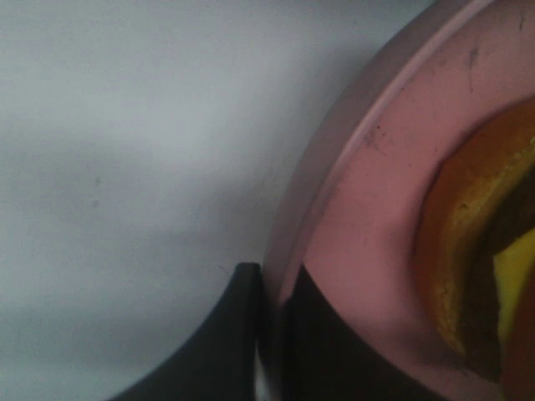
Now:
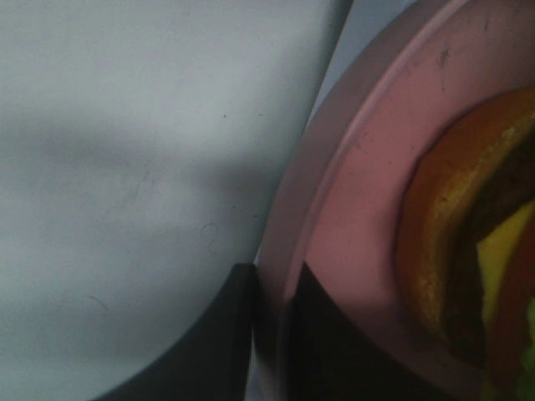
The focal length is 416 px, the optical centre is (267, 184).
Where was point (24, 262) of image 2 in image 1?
[188, 229]
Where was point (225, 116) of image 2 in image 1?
hidden
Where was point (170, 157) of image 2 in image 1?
[298, 155]
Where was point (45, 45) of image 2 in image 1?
[228, 63]
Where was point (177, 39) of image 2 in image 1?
[315, 63]
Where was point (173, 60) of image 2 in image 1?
[310, 79]
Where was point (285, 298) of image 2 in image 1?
on the gripper
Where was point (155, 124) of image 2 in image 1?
[291, 128]
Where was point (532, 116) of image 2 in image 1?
out of view
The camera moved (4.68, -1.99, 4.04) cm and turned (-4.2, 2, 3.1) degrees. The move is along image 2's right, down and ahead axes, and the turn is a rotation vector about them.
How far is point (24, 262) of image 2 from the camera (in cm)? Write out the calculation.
Match in image 1: (188, 229)
Lens distortion: small
Without the rotation = (188, 229) rotated by (4.2, -2, -3.1) degrees = (175, 203)
Parallax in x = 175 − 24 = 151 px
Pixels from centre = 175 − 267 = -92 px
Depth = (focal length × move right − pixels from centre × move ahead) ÷ parallax = (416 × 4.68 − (-92) × 4.04) ÷ 151 = (1946.88 − (-371.68)) ÷ 151 = 2318.56 ÷ 151 = 15.4 cm
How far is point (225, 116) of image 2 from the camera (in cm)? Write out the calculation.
Match in image 1: hidden, so can't triangulate
Depth ≈ 17.8 cm
